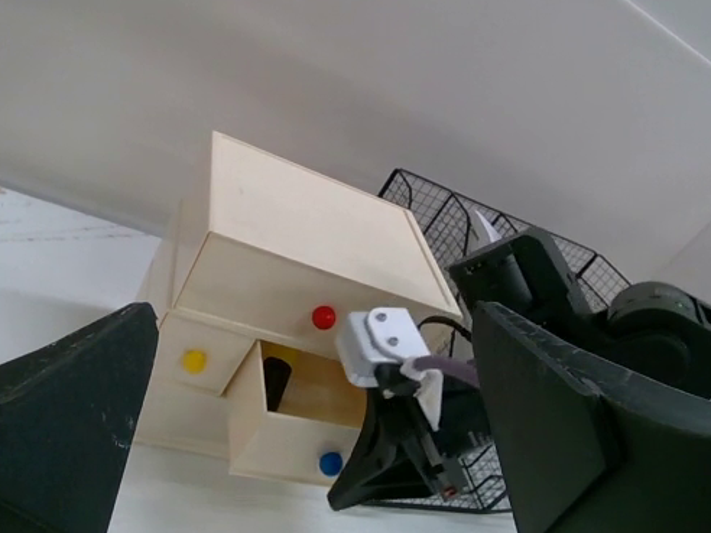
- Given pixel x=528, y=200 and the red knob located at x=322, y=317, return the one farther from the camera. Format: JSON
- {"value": "pixel x=528, y=200"}
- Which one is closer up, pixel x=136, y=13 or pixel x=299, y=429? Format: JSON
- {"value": "pixel x=299, y=429"}
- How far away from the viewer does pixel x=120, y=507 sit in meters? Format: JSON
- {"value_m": 0.45}
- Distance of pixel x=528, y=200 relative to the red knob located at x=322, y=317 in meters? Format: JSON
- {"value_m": 0.54}
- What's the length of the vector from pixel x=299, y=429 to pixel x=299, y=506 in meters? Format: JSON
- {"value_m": 0.17}
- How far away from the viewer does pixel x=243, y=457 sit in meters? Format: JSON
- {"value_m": 0.43}
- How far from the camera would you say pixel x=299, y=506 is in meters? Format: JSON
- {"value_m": 0.55}
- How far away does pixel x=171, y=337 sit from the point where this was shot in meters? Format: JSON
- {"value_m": 0.44}
